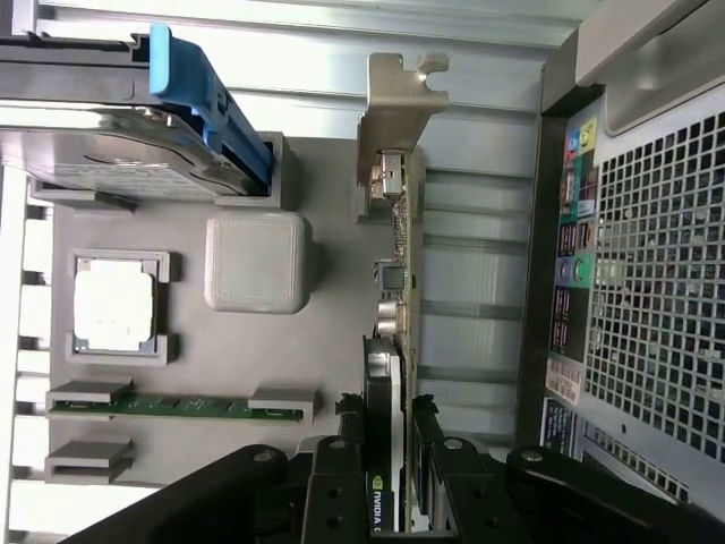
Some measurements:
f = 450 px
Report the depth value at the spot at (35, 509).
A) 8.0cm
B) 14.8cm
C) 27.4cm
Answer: C
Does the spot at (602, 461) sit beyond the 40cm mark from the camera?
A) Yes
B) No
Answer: B
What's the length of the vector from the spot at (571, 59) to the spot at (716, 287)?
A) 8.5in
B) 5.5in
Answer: B
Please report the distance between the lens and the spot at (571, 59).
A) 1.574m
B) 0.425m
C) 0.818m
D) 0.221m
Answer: D
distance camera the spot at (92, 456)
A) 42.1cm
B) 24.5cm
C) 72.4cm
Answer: B
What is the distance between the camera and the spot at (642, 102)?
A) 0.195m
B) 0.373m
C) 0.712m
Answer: A
